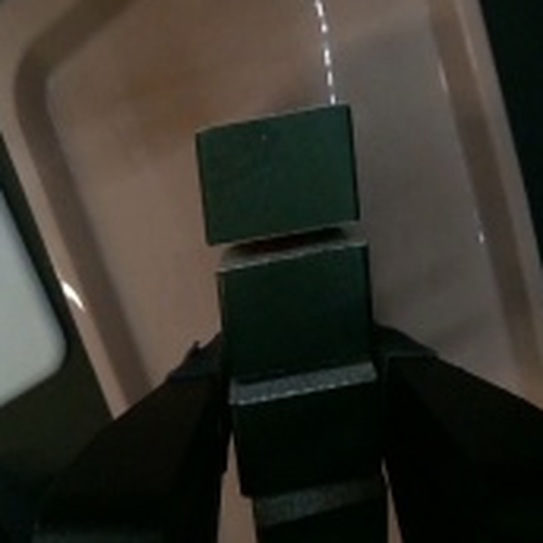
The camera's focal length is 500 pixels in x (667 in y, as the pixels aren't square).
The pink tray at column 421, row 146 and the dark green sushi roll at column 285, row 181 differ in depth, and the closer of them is the dark green sushi roll.
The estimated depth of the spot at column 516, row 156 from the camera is seventeen centimetres.
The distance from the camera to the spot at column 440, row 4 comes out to seventeen centimetres.
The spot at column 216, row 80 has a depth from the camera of seventeen centimetres.
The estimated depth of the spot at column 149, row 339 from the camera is nineteen centimetres.
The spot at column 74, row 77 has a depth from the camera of seventeen centimetres.
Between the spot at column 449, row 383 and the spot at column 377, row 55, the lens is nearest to the spot at column 449, row 383.
